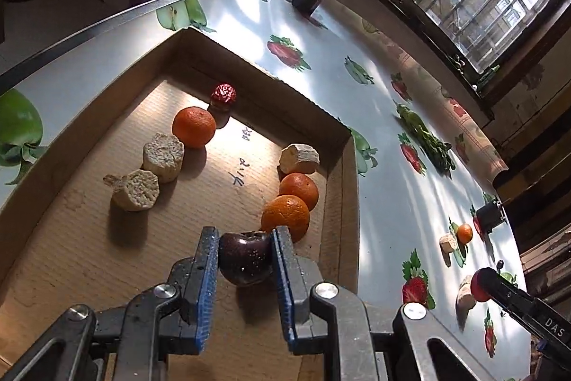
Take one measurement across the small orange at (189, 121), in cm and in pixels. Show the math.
Real size ≈ 3.1 cm
Endpoints: (179, 111), (209, 141)
Apparent size = √((209 − 179)² + (141 − 111)²) = 42 px
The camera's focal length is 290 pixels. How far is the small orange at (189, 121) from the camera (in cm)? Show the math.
Distance from the camera = focal length × real size / apparent size = 290 × 3.1 / 42 = 21.4 cm
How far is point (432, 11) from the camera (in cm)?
107.2
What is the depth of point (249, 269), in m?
0.116
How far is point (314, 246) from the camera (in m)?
0.228
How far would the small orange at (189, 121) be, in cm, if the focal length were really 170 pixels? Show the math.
Distance from the camera = focal length × real size / apparent size = 170 × 3.1 / 42 = 12.5 cm
